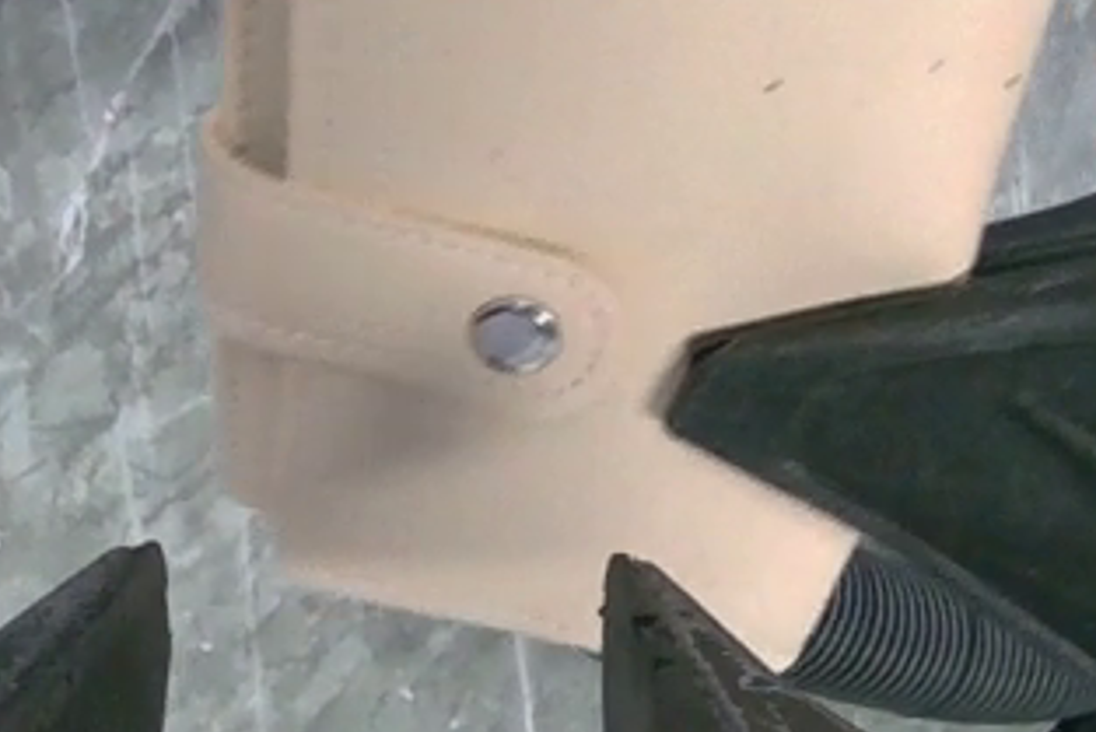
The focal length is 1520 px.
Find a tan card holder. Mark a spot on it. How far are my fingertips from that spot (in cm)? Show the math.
Where the fingertips would meet: at (382, 583), depth ≈ 14.9 cm
Tan card holder: at (639, 26), depth ≈ 14.3 cm
Forward = object depth - fingertip depth = 14.3 - 14.9 = -0.6 cm
Right of the fingertips ≈ 2.5 cm
Down from the fingertips ≈ -5.3 cm
Straight-line distance = √(forward² + right² + down²) = √((-0.6)² + 2.5² + (-5.3)²) = 5.9 cm
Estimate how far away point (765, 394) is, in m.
0.164
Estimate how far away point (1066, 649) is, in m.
0.167
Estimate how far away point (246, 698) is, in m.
0.377
